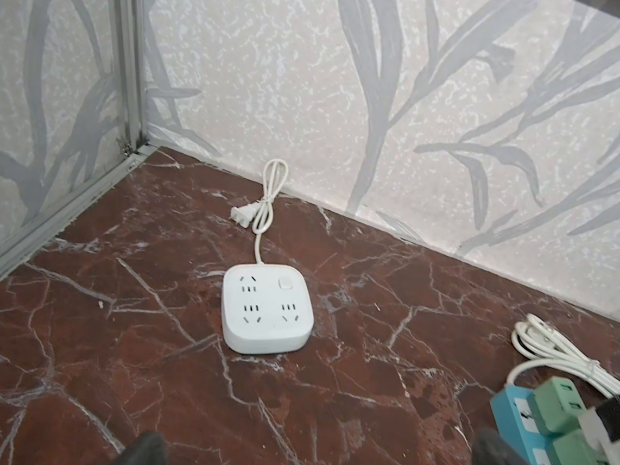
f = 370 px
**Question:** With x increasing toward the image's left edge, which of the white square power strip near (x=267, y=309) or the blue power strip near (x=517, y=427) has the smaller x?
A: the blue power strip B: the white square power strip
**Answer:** A

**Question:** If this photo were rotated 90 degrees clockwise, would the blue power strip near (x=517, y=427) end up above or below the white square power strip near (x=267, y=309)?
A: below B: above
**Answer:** A

